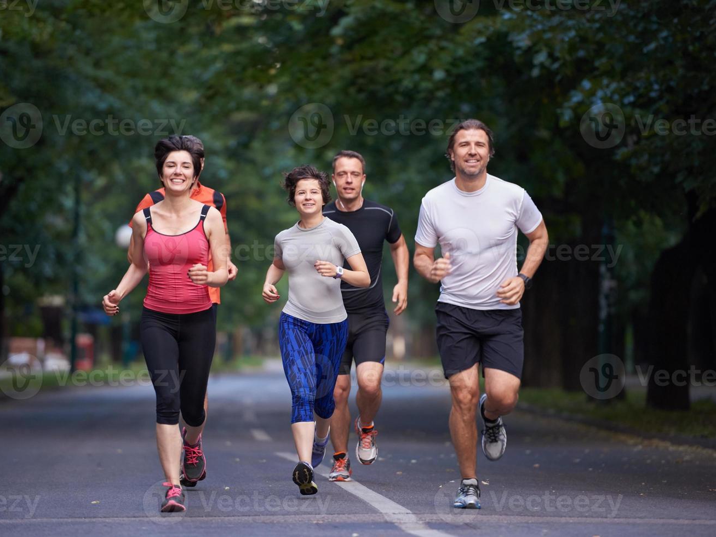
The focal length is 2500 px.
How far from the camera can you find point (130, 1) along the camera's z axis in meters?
32.9

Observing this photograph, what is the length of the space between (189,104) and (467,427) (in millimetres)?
38591

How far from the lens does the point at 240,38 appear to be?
1563 inches

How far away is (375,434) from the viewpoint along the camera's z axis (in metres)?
17.4

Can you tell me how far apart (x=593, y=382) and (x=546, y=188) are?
403 centimetres

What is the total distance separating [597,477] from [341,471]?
3.14 meters

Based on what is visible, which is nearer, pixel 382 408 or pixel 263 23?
pixel 263 23

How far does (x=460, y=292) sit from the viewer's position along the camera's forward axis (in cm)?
1466

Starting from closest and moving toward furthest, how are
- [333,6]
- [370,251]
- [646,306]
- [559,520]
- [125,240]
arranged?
[559,520], [370,251], [333,6], [125,240], [646,306]

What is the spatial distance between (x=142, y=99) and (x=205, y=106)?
31.0ft

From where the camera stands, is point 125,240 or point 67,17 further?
point 125,240

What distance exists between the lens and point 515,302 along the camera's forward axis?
47.1 ft

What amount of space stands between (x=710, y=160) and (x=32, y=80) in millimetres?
21010

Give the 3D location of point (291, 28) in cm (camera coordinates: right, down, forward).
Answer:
(-97, -349, 3631)

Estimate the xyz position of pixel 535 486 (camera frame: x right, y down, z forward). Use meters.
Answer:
(1.26, 1.55, 17.82)

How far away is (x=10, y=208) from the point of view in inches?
2200

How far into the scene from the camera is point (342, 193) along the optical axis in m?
17.1

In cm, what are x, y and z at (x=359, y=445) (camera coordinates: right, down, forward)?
(1, 124, 1761)

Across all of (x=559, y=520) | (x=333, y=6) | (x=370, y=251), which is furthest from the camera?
(x=333, y=6)

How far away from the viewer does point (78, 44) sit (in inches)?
1792

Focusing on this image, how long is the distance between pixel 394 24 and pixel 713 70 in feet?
31.3

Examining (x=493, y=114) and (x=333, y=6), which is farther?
(x=493, y=114)

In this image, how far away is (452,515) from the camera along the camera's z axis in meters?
14.0
